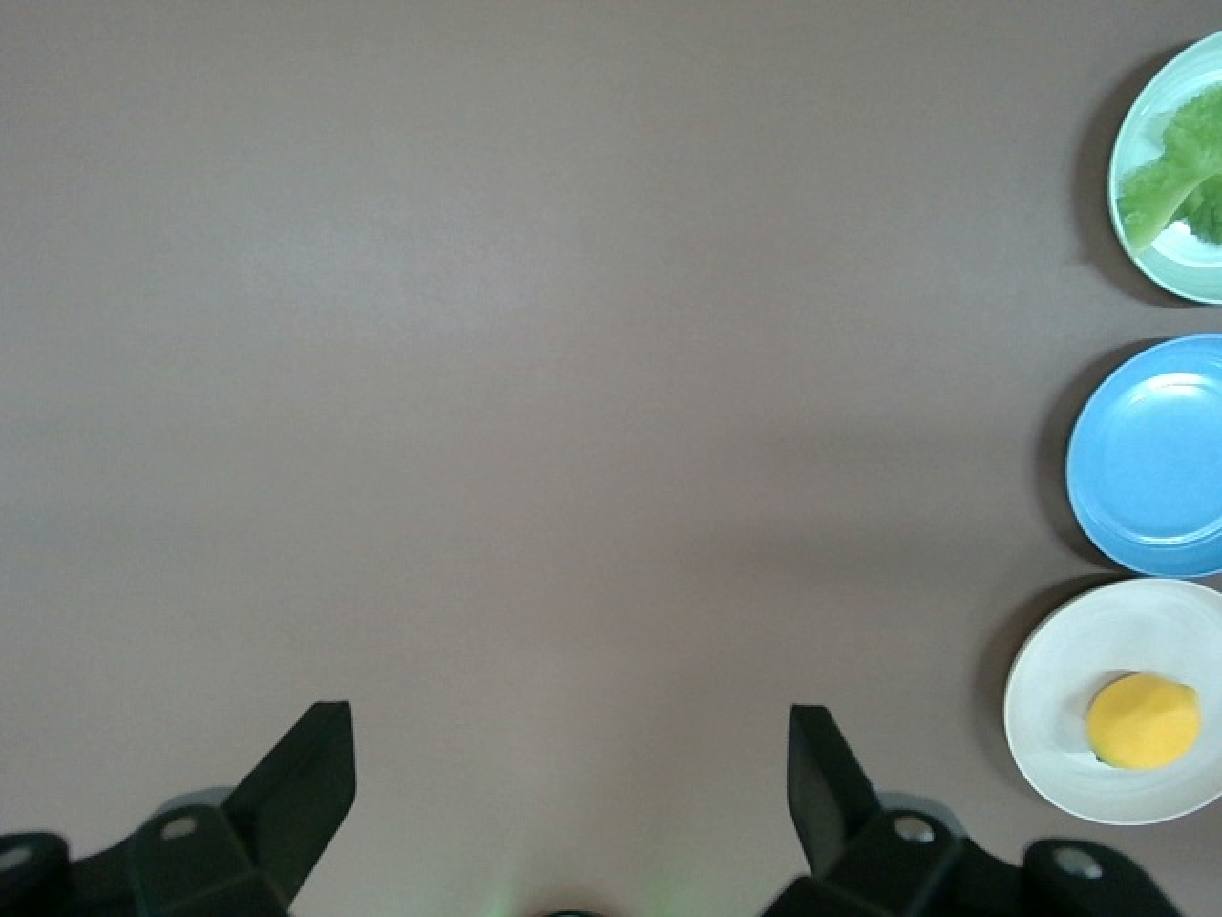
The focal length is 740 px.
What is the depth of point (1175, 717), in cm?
59.4
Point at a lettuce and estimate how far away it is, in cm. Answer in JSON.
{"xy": [1175, 172], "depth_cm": 55.8}
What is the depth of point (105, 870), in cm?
10.2
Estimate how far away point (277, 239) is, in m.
0.601
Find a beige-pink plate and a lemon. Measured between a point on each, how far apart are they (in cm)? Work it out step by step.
Beige-pink plate: pixel (1056, 702), depth ≈ 64.3 cm
Lemon: pixel (1142, 719), depth ≈ 59.9 cm
Offset across the image ≈ 4.4 cm
Depth offset = 64.3 - 59.9 = 4.4 cm
Distance = √(offset across the image² + depth offset²) = √(4.4² + 4.4²) = 6.2 cm
